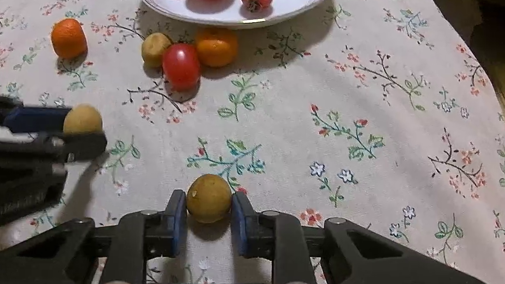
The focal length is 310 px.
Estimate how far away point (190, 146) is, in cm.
20.0
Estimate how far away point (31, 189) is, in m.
0.112
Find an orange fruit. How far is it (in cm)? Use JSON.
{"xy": [67, 37], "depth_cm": 23.5}
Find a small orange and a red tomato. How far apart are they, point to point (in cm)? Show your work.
Small orange: at (216, 44), depth ≈ 21.4 cm
Red tomato: at (179, 59), depth ≈ 21.0 cm
Difference across the image ≈ 2.8 cm
Depth difference = 21.4 − 21.0 = 0.4 cm
Straight-line distance = √(difference across the image² + depth difference²) = √(2.8² + 0.4²) = 2.8 cm
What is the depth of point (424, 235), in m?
0.147
